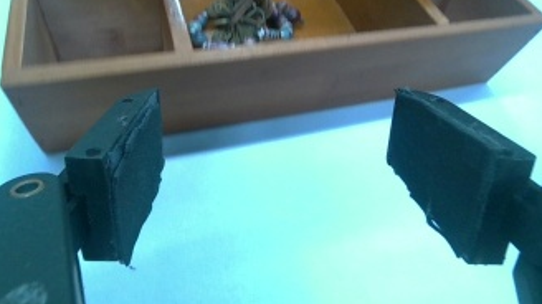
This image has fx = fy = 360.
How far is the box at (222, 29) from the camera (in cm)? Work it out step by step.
Physical size ≈ 25.5 cm
Opposite edges: (9, 29), (539, 29)
Apparent size = 539 - 9 = 530 px
Depth = focal length × physical size / apparent size = 360 × 25.5 / 530 = 17.3 cm
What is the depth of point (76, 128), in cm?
15.2
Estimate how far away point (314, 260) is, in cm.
14.8
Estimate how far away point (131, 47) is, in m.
0.200
